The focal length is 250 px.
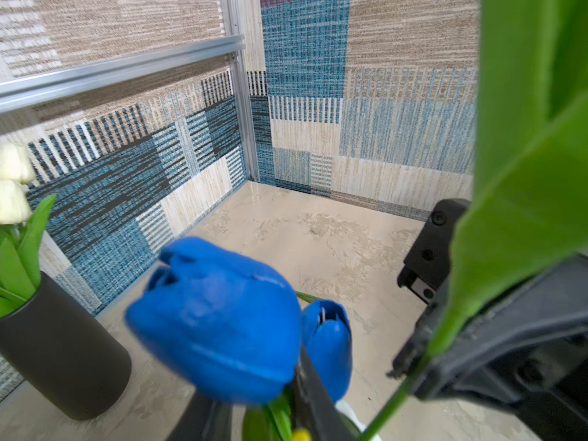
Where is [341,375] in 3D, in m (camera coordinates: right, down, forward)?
(0.019, 0.060, 0.109)

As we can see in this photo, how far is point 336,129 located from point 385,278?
37.5 cm

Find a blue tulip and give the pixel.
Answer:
(219,321)

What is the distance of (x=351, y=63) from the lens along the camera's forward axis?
573mm

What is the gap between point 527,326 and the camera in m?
0.090

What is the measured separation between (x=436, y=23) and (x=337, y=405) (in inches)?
24.37

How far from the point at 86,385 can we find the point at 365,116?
710 millimetres

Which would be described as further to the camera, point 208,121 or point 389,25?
point 208,121

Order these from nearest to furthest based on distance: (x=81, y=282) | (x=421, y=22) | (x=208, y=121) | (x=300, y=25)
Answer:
(x=81, y=282), (x=421, y=22), (x=300, y=25), (x=208, y=121)

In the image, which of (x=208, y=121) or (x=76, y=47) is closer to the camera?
(x=76, y=47)

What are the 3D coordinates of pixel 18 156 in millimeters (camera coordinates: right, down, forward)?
(-291, -63, 220)

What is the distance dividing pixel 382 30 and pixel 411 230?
406mm

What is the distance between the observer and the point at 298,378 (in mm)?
79

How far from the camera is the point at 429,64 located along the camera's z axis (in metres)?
0.524

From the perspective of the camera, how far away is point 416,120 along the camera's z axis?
0.590 m

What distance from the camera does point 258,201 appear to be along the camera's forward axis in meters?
0.737

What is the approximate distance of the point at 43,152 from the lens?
1.116ft

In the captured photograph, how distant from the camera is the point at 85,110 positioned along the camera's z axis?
1.242 ft
